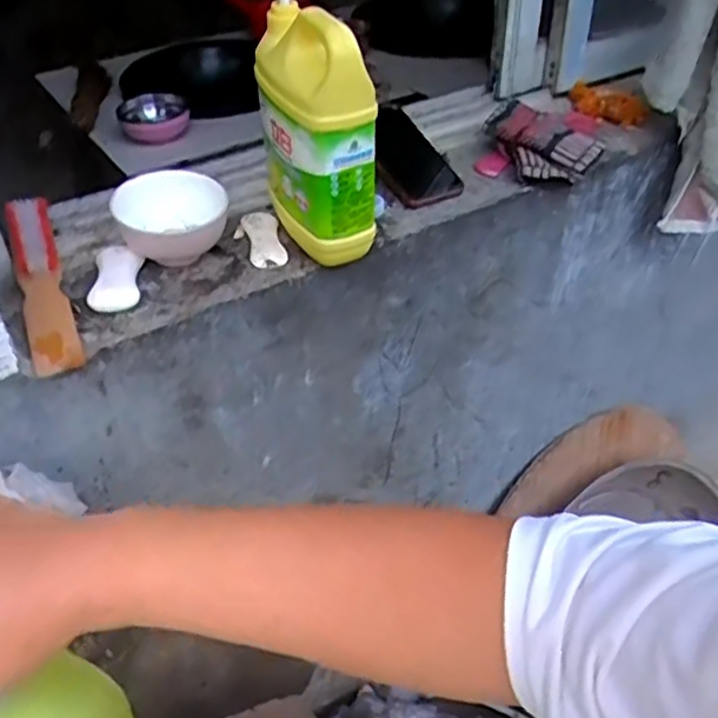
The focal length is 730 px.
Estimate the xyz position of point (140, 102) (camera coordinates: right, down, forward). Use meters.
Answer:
(-0.449, -0.526, 1.503)

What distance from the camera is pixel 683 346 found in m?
1.284

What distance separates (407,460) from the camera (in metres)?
0.999

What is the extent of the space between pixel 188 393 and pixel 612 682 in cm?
53.8

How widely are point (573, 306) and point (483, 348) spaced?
0.525ft

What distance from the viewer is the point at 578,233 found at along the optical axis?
0.907 metres

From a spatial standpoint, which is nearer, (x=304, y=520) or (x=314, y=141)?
(x=304, y=520)

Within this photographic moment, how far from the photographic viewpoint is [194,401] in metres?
0.745

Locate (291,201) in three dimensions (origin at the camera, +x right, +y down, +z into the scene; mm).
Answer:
(-66, -153, 710)

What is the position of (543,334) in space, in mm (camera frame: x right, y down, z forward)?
(256, -34, 1017)

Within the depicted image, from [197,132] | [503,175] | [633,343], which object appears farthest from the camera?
[197,132]

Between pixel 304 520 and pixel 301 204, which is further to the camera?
pixel 301 204

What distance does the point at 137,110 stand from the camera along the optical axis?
1.499m

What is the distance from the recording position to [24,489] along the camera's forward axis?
58.9 cm

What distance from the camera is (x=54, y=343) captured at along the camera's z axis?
0.637 metres

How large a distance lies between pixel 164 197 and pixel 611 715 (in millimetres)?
635

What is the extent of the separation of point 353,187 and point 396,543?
41.0 cm

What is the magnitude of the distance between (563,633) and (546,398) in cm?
85.6

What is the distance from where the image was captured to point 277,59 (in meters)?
0.641

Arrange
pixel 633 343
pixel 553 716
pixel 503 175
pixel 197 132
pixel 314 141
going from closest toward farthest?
pixel 553 716 < pixel 314 141 < pixel 503 175 < pixel 633 343 < pixel 197 132

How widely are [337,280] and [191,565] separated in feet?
1.585

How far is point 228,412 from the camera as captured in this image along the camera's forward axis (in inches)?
30.47

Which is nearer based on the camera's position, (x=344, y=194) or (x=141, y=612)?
(x=141, y=612)
